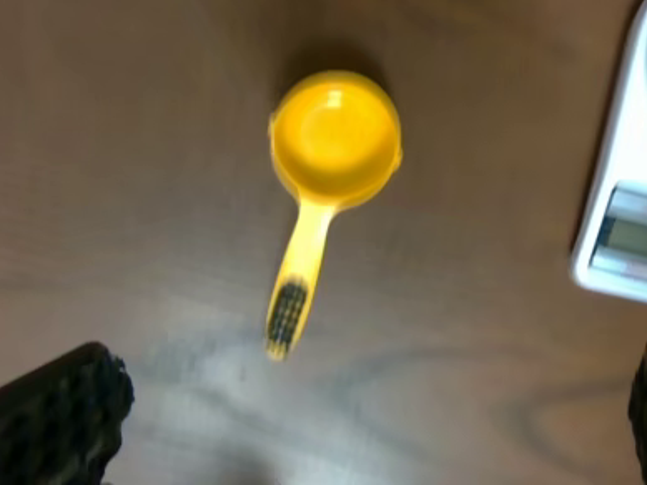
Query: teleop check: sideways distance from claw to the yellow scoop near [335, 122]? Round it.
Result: For the yellow scoop near [335, 122]: 0.03 meters left.
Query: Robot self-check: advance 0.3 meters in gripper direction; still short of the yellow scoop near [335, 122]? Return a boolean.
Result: false
